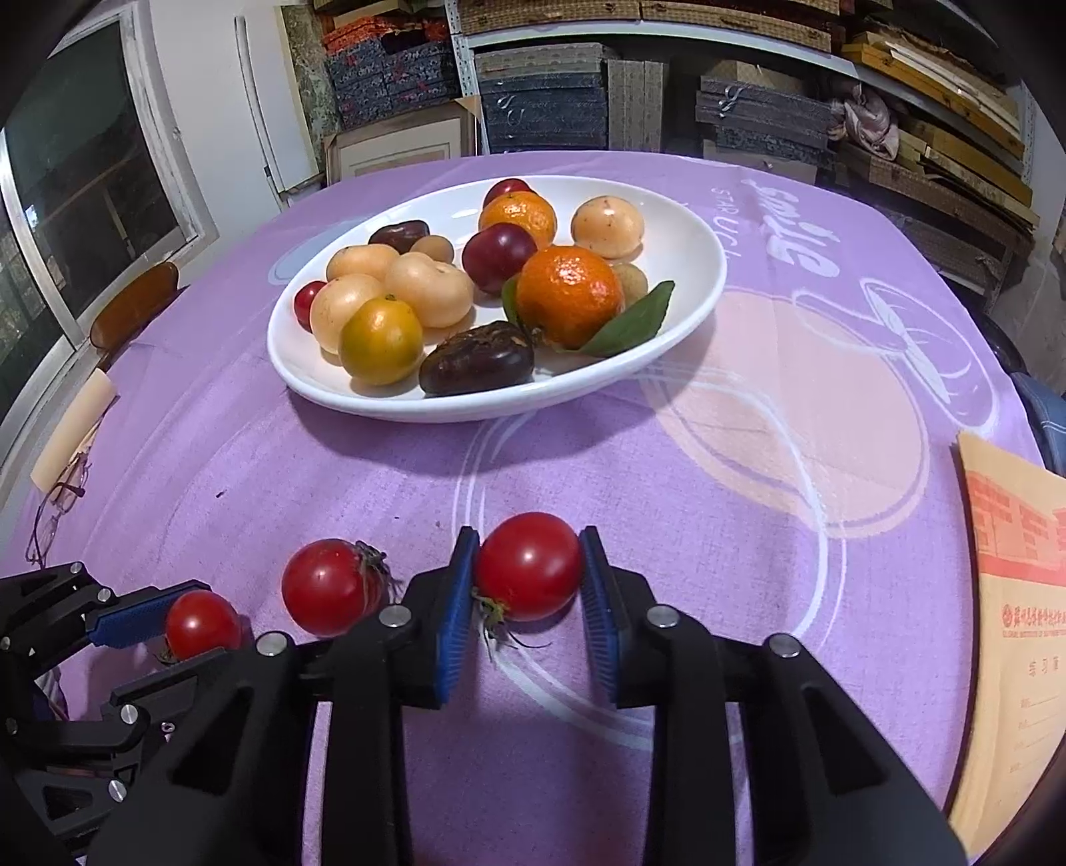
the white plate @ (683,250)/the red tomato @ (527,566) closer to camera ... The red tomato
the red tomato @ (527,566) to the white plate @ (683,250) straight line ... 0.195 m
the red tomato @ (527,566) width across ... 0.029 m
